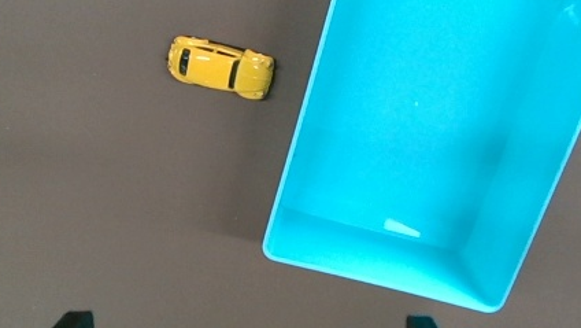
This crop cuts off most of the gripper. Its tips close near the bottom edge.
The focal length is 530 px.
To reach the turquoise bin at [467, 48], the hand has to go right.
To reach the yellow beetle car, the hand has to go left.
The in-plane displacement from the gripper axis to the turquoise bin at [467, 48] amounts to 0.195m to the right and 0.102m up.
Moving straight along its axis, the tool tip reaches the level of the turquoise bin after 0.385m.
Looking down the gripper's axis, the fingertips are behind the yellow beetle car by 0.372m.
